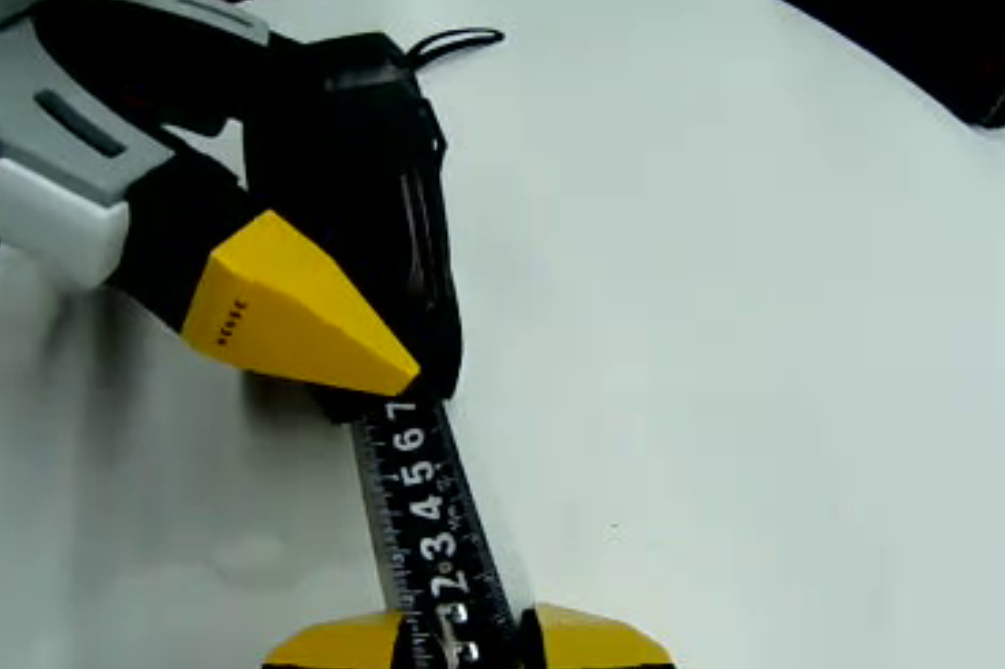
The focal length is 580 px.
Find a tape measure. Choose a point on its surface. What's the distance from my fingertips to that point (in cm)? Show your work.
Where the fingertips would meet: pixel (467, 603), depth ~ 12.5 cm
Tape measure: pixel (432, 550), depth ~ 11.8 cm
Ahead = object depth - fingertip depth = 11.8 - 12.5 = -0.7 cm
Right of the fingertips ~ -0.8 cm
Down from the fingertips ~ -1.6 cm
Total distance = sqrt(ahead**2 + right**2 + down**2) = sqrt((-0.7)**2 + (-0.8)**2 + (-1.6)**2) = 1.9 cm
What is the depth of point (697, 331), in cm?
17.2
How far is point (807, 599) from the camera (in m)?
0.118
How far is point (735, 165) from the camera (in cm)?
22.5
